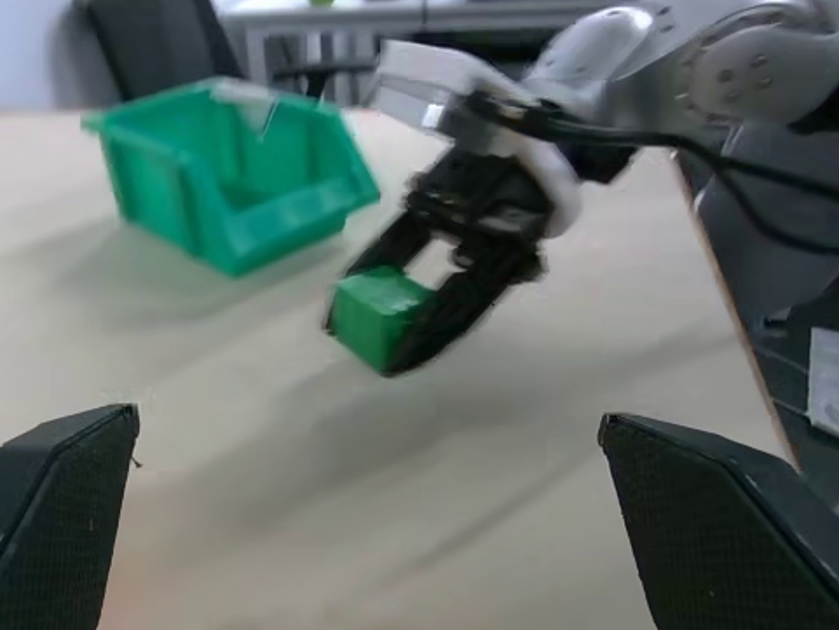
(1) Could a parallel gripper set to 43 centimeters close around the teal bin?
Solution: yes
(2) Give me the depth of the green block. Measure in cm. Round it. Leave out the unit.
Solution: 30
(3) What is the Euclidean distance between the green block and the teal bin? Measure in cm. Round it. Leave out the unit.
Solution: 30
